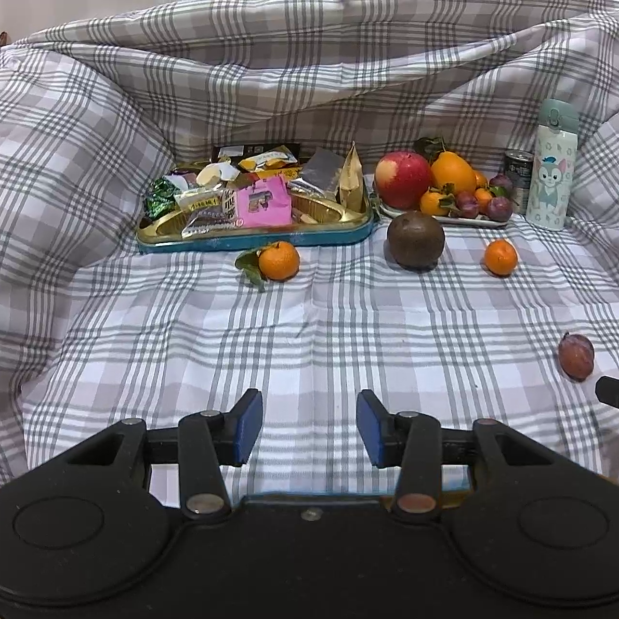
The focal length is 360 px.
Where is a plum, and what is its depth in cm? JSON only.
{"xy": [576, 356], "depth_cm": 26.1}
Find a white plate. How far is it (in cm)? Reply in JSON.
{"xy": [450, 219], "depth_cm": 43.4}
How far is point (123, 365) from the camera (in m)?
0.31
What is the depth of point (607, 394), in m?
0.18
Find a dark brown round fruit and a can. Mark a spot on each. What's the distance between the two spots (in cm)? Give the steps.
Dark brown round fruit: at (416, 239), depth ≈ 35.4 cm
Can: at (518, 169), depth ≈ 44.7 cm
Offset across the image ≈ 24.9 cm
Depth offset = 44.7 - 35.4 = 9.3 cm
Straight-line distance = √(offset across the image² + depth offset²) = √(24.9² + 9.3²) = 26.6 cm
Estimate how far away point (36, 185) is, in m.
0.30
